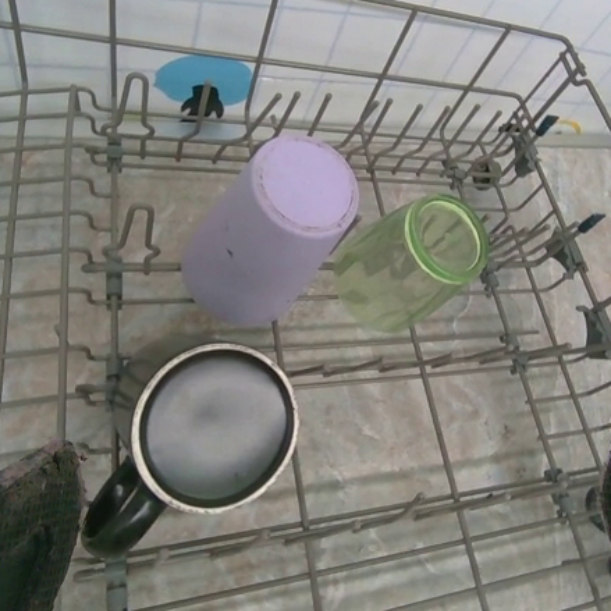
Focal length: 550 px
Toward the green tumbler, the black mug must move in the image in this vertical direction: up.
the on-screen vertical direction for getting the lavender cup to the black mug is down
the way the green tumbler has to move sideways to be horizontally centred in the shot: left.
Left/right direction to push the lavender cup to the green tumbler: right.
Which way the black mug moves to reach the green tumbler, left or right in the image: right.
